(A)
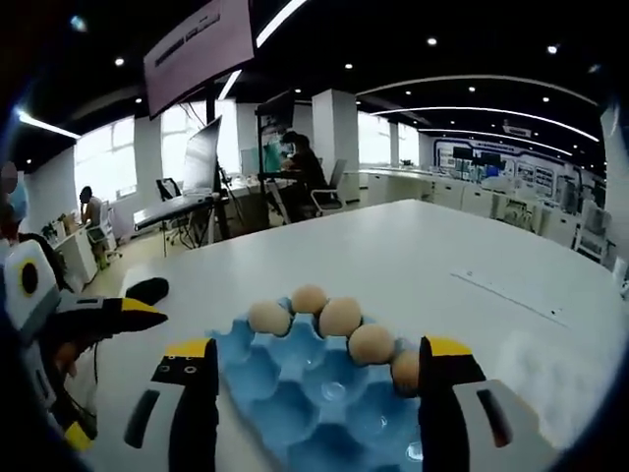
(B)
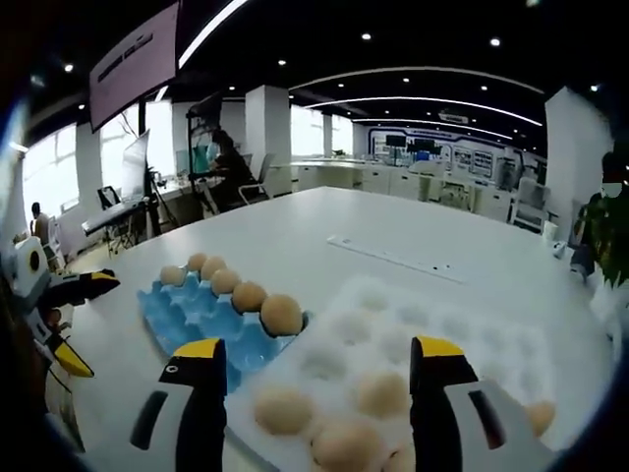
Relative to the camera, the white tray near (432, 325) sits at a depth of 19 cm.
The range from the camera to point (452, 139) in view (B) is 517 cm.
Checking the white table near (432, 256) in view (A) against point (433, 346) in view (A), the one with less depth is point (433, 346) in view (A).
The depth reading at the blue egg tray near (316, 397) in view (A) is 12 cm.
